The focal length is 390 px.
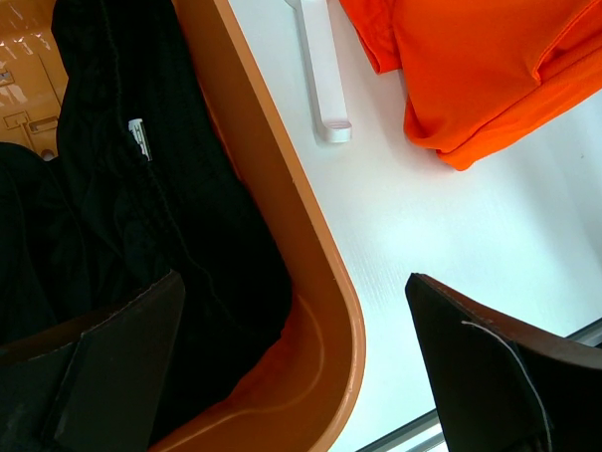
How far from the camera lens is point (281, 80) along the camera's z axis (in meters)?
0.41

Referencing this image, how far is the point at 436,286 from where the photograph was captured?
0.13 m

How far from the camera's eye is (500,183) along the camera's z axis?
1.470 feet

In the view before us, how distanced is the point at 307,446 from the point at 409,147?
327 millimetres

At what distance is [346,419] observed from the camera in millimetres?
202

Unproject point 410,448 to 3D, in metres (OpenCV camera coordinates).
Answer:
(0.108, 0.218, 0.373)

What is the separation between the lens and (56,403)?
0.236 feet

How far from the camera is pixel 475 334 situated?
94mm

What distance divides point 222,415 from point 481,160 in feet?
1.25

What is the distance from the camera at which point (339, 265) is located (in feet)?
0.70

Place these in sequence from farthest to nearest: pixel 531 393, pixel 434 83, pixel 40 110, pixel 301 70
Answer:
pixel 301 70 > pixel 434 83 > pixel 40 110 > pixel 531 393

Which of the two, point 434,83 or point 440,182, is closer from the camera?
point 434,83

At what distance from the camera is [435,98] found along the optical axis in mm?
377

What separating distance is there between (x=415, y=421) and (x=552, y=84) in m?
0.32

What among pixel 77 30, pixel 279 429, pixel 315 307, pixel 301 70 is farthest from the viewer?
pixel 301 70

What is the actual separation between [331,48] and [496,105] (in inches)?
7.05

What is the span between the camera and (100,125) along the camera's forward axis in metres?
0.29

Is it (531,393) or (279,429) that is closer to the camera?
(531,393)

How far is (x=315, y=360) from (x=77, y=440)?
0.18 metres

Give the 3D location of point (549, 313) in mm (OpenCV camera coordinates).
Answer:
(284, 99, 435)

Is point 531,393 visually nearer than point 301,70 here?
Yes

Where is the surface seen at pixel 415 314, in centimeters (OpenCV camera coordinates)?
(4.2, 3.3, 14.3)

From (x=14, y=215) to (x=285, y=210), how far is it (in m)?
0.20
